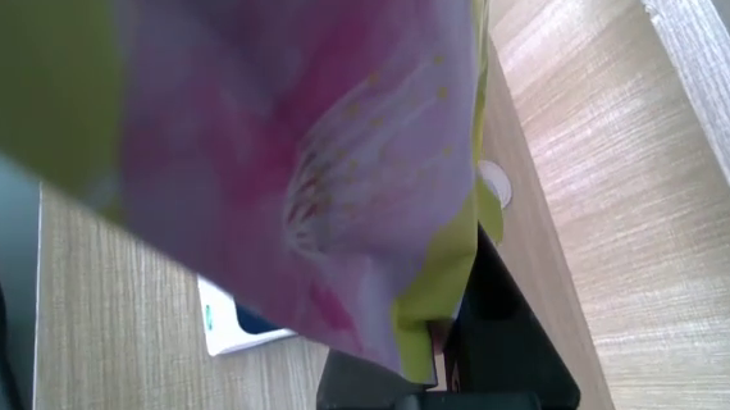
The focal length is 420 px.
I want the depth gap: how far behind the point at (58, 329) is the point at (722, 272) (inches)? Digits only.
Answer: 2
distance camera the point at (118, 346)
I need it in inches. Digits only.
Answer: 10
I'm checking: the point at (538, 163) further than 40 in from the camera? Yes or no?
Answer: No.
